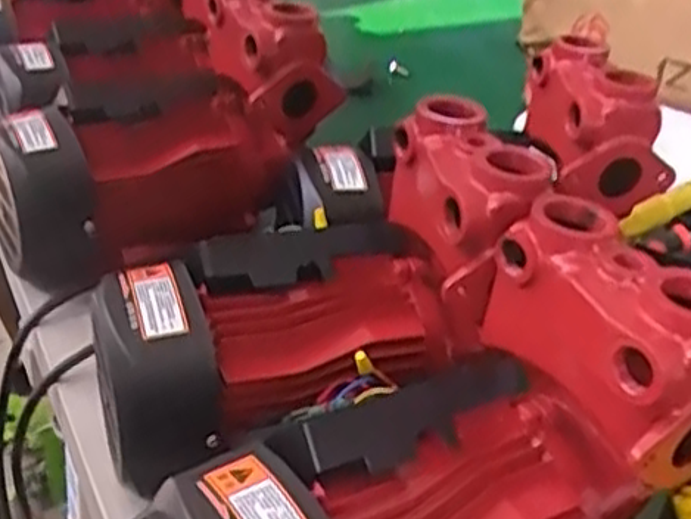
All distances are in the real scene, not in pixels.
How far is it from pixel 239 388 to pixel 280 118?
0.252 meters

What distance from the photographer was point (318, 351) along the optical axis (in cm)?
50.8

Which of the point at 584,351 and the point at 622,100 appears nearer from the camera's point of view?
the point at 584,351

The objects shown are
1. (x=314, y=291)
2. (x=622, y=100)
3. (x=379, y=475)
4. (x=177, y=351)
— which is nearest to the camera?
(x=379, y=475)

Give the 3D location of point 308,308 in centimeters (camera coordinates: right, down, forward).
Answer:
(-2.1, 2.8, 52.0)

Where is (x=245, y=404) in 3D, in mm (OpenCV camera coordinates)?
(-53, 77, 494)

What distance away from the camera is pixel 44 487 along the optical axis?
144.1 cm

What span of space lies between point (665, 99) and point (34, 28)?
57.9 cm

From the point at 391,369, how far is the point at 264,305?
0.257 feet

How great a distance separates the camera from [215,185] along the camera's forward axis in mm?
688

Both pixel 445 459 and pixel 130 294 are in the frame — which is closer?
pixel 445 459

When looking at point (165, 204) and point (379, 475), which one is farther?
point (165, 204)

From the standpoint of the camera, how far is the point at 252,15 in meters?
0.631

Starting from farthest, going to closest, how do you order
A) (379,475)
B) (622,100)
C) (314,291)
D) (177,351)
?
(622,100)
(314,291)
(177,351)
(379,475)

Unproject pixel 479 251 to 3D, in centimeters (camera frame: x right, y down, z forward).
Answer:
(6.9, -0.4, 48.5)

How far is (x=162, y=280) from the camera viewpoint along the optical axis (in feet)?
1.642

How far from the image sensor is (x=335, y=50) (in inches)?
46.26

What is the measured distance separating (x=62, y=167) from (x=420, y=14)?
28.21 inches

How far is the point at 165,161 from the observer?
25.63 inches

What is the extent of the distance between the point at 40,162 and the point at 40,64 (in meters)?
0.109

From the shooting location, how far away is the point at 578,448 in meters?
0.457

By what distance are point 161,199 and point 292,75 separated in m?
0.127

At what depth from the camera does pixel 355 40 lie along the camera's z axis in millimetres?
1200
